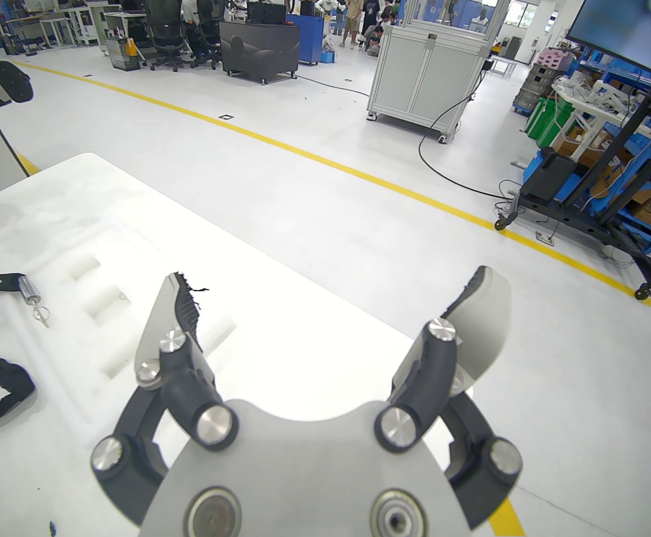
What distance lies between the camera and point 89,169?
0.570 metres

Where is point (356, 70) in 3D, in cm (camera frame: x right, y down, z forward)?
(82.5, -367.3, 449.6)

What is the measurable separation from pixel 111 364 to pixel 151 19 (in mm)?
4944

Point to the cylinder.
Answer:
[27, 290]

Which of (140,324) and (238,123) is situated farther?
(238,123)

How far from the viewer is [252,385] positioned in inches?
12.17

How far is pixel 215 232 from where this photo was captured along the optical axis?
0.468m

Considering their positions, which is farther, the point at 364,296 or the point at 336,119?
the point at 336,119

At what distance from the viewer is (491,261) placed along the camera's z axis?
137.6 centimetres

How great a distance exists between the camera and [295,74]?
3856 mm

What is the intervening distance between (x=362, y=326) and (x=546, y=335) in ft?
4.242

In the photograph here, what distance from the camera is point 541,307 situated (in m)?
1.190

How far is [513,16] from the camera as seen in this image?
4864mm

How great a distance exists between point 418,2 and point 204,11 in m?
3.212

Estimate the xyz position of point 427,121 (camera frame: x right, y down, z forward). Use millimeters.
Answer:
(1195, -1458, 2442)

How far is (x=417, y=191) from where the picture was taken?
1.796m

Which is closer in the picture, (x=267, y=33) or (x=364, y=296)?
(x=364, y=296)

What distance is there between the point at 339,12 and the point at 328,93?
425.2cm
